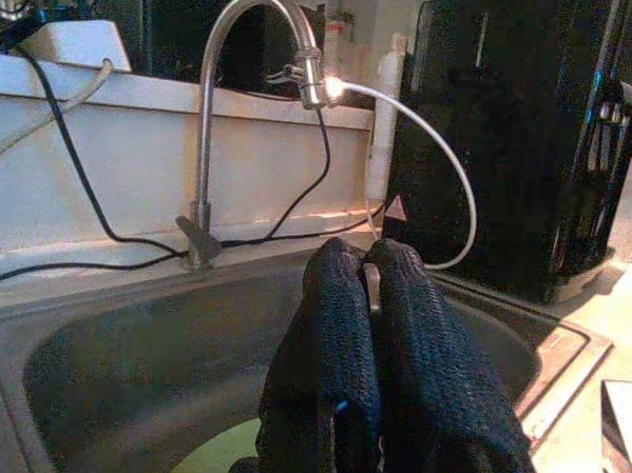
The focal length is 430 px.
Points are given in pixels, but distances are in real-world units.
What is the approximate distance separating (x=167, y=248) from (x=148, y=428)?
22.3cm

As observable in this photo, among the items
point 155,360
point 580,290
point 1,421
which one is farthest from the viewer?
point 580,290

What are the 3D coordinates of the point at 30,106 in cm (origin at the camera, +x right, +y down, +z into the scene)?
(-29.5, -13.4, 43.8)

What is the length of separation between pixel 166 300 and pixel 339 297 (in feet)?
1.590

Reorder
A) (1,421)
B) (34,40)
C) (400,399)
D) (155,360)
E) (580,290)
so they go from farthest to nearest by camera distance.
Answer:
1. (580,290)
2. (155,360)
3. (34,40)
4. (1,421)
5. (400,399)

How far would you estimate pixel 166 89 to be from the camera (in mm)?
500

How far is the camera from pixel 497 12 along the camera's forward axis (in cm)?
55.1

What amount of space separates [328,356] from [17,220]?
0.524 metres

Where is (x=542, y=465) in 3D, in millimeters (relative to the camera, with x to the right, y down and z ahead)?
(163, 165, 301)

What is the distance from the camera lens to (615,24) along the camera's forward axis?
18.51 inches

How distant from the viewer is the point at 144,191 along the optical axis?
0.555 m

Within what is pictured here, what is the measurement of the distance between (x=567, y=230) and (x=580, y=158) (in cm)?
9.6

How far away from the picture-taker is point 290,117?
2.112ft

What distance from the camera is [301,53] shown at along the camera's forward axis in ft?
1.310

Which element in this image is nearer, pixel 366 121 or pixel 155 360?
pixel 155 360

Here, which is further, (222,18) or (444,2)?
(444,2)

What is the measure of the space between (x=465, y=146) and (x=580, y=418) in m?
0.385

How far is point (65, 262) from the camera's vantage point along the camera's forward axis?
50.3cm

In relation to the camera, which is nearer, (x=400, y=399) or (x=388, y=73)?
(x=400, y=399)

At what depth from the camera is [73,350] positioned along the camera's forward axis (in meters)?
0.424

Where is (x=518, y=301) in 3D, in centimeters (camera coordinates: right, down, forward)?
(28.0, 9.1, 58.0)

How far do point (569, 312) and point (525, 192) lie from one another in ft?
0.558

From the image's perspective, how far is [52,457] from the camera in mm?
270
